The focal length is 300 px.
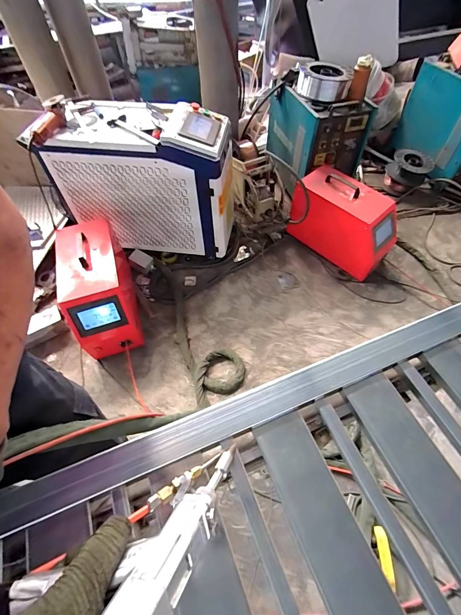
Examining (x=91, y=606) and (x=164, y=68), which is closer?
(x=91, y=606)

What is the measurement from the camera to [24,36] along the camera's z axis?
1.606 meters

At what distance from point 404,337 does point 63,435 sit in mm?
626

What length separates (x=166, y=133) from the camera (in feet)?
4.061

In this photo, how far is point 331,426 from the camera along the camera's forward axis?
0.458m

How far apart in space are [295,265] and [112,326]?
1.092 m

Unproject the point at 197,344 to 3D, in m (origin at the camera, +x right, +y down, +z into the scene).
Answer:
(-0.162, 0.185, 1.476)

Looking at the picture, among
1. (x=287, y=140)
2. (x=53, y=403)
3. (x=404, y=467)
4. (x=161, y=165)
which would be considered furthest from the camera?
(x=287, y=140)

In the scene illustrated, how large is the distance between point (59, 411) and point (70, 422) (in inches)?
1.17

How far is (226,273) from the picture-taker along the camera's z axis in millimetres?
1751

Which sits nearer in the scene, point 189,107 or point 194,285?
point 189,107

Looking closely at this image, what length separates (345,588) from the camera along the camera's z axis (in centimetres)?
35.2

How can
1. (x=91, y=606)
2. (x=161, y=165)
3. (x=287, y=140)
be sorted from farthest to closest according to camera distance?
(x=287, y=140) > (x=161, y=165) > (x=91, y=606)

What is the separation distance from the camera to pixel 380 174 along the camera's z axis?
221.7 cm

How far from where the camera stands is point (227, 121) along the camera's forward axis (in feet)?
4.612

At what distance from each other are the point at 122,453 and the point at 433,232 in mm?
2156

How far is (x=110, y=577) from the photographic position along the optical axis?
0.240 meters

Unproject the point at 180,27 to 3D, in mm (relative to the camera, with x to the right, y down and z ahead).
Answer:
(-285, -1605, 1709)

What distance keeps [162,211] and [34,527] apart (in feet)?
4.423

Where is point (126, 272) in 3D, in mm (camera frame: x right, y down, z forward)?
(-586, -199, 1687)

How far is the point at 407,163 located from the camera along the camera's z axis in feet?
6.550

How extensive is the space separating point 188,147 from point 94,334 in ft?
2.938

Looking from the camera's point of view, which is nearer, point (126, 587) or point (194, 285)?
point (126, 587)
